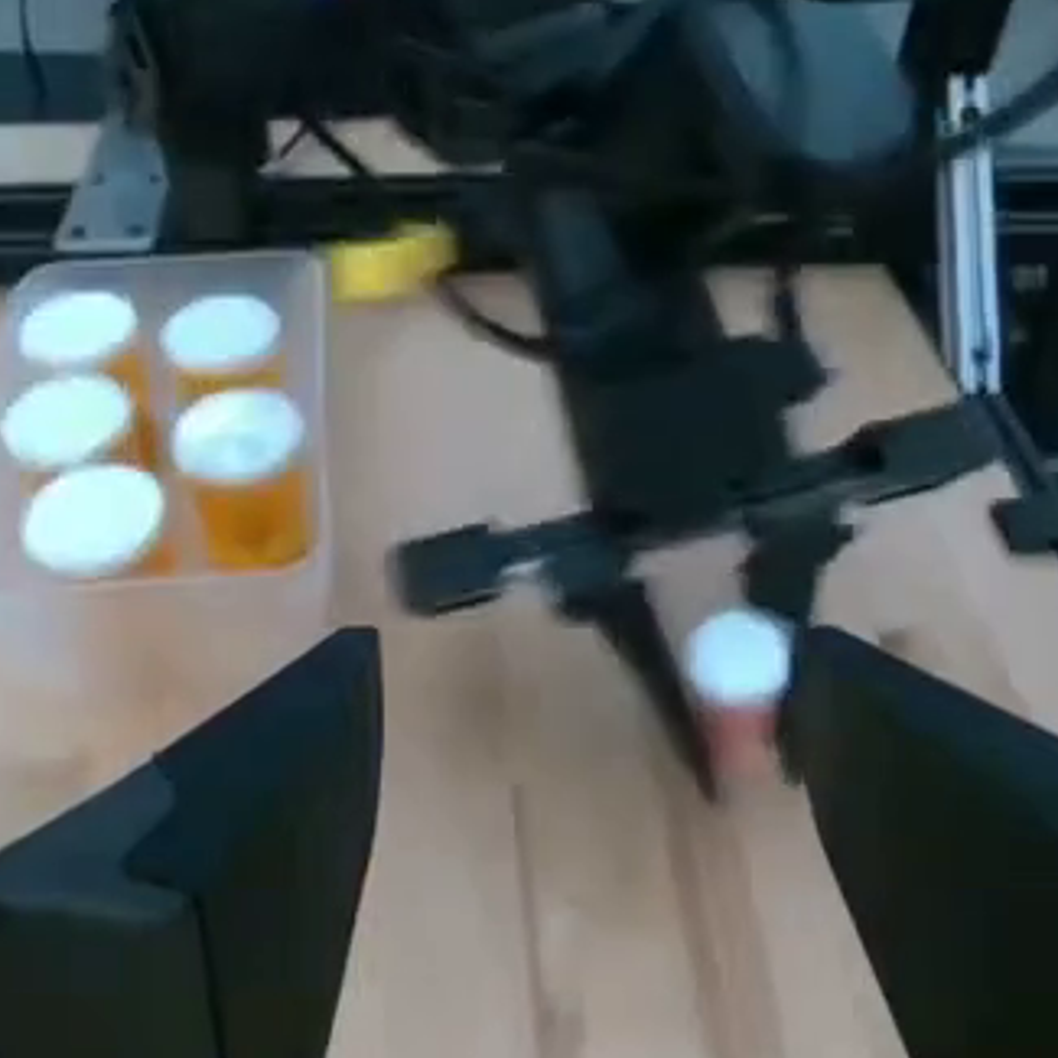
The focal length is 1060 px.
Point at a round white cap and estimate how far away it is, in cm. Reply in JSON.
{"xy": [92, 515], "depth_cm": 33.7}
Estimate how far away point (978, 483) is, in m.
0.446
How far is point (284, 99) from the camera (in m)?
0.481
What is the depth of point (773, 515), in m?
0.298
